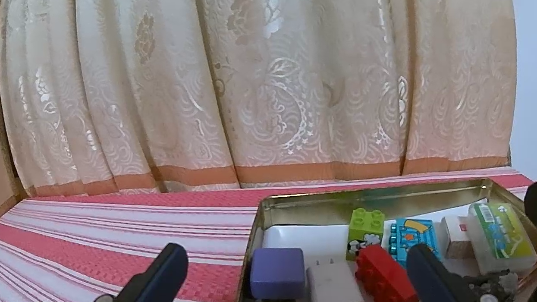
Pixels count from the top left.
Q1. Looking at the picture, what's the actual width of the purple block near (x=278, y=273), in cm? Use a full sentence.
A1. The width across the purple block near (x=278, y=273) works out to 3.9 centimeters.

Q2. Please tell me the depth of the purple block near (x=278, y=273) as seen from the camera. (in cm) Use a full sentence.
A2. Looking through the camera, the purple block near (x=278, y=273) is about 17.6 centimeters away.

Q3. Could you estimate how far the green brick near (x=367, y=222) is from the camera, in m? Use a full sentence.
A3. In this image, the depth of the green brick near (x=367, y=222) is roughly 0.231 meters.

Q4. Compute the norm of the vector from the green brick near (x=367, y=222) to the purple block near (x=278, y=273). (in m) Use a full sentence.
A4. The distance separating the green brick near (x=367, y=222) and the purple block near (x=278, y=273) is roughly 0.098 meters.

